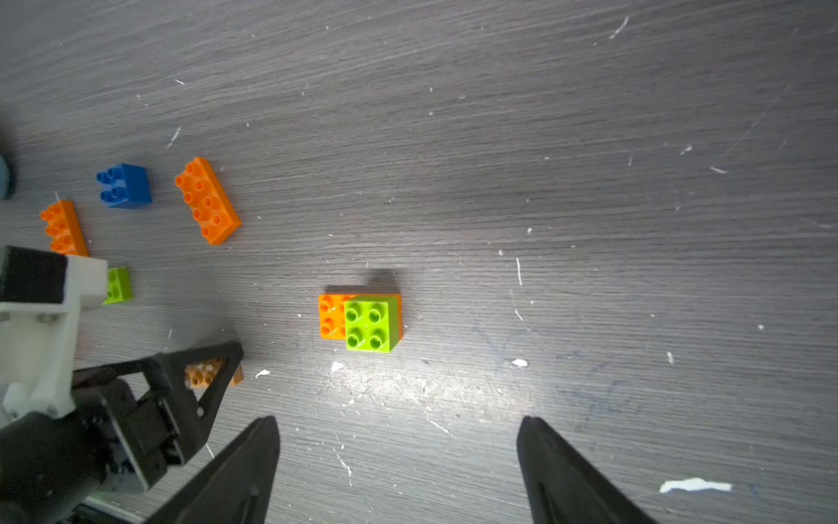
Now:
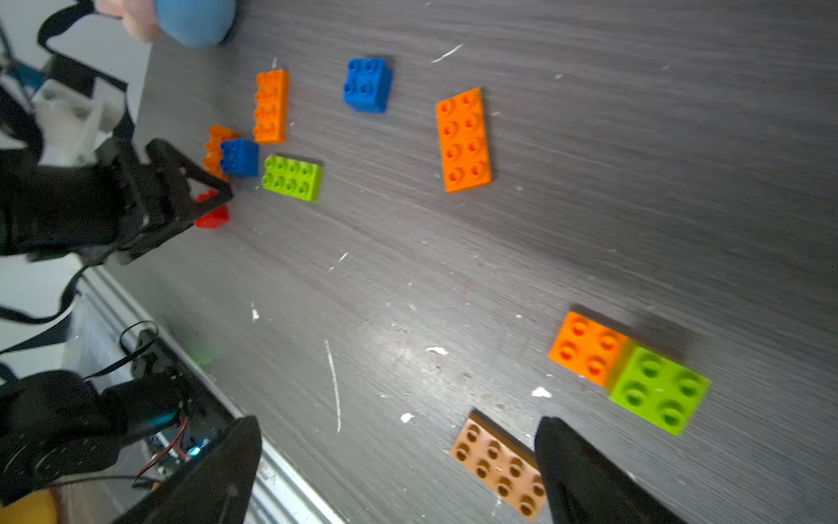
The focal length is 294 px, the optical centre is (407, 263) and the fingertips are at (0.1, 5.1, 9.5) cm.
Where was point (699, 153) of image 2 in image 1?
[345, 144]
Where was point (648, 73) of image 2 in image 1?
[295, 101]
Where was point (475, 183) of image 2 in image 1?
[224, 229]
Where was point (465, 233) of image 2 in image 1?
[241, 269]
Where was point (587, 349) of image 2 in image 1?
[338, 317]
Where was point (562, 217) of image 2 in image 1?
[293, 226]
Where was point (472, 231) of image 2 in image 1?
[245, 265]
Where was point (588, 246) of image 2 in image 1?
[316, 239]
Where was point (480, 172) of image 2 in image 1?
[221, 219]
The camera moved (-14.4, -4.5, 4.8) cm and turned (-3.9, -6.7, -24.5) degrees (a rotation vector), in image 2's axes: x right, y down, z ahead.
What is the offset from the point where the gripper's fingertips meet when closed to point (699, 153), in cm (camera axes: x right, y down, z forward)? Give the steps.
Match in image 1: (345, 144)
Lens distortion: small
With the camera's turn undone = (345, 144) rotated by (3.9, 6.7, 24.5) degrees = (438, 113)
Shift in x = 438 − 699 = -261 px
Pixels from centre = 438 − 407 = 31 px
Depth = (focal length × move right − pixels from centre × move ahead) ÷ shift = (294 × (-14.4) − 31 × 4.8) ÷ (-261) = (-4233.6 − 148.8) ÷ (-261) = -4382.4 ÷ (-261) = 16.8 cm
Right of the camera ≈ 16.8 cm
Down from the camera ≈ -5.8 cm
From the fingertips = (right, down, depth) − fingertips = (16.8, -5.8, 16.8) − (0.1, 5.1, 9.5) = (16.7, -10.9, 7.3) cm
Between the fingers? no
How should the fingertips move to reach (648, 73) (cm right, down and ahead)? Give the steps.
Match in image 1: (295, 101)
Lens distortion: small
With the camera's turn undone = (295, 101) rotated by (3.9, 6.7, 24.5) degrees = (410, 53)
Shift in x = 410 − 648 = -238 px
Pixels from centre = 410 − 407 = 3 px
Depth = (focal length × move right − pixels from centre × move ahead) ÷ shift = (294 × (-14.4) − 3 × 4.8) ÷ (-238) = (-4233.6 − 14.4) ÷ (-238) = -4248 ÷ (-238) = 17.8 cm
Right of the camera ≈ 14.7 cm
Down from the camera ≈ -10.8 cm
From the fingertips = (right, down, depth) − fingertips = (14.7, -10.8, 17.8) − (0.1, 5.1, 9.5) = (14.6, -15.9, 8.3) cm
Between the fingers? no
